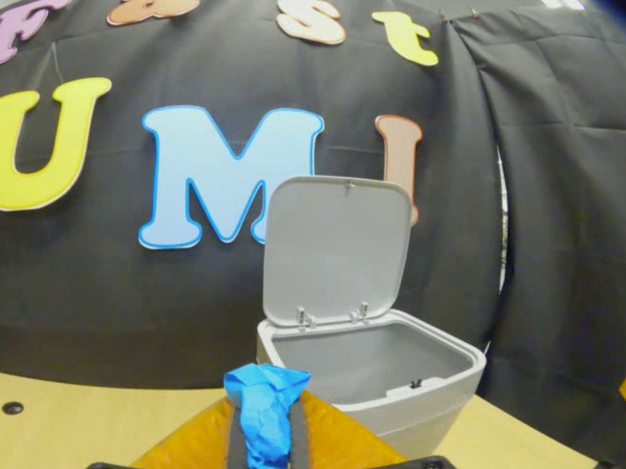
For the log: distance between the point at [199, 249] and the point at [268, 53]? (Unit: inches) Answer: 21.8 in
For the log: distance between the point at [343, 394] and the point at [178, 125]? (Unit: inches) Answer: 25.3 in
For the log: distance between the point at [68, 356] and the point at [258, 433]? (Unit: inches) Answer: 25.8 in
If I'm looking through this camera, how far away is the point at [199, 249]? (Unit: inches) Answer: 22.9 in
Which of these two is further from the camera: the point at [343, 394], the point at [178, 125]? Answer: The point at [178, 125]
